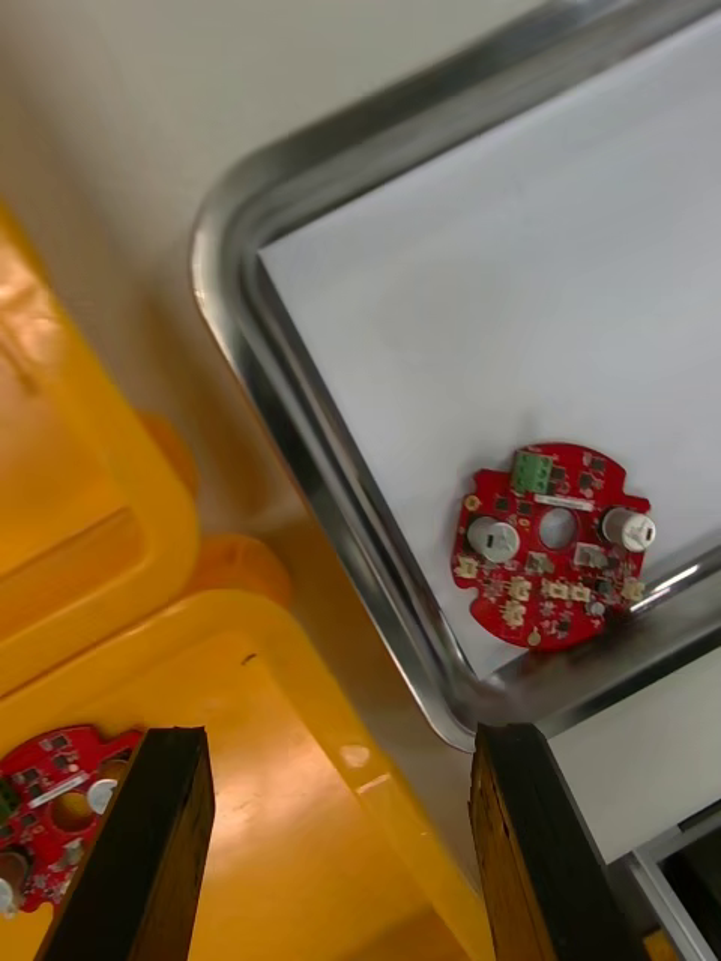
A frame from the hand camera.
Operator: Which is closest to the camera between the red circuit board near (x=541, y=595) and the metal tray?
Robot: The metal tray.
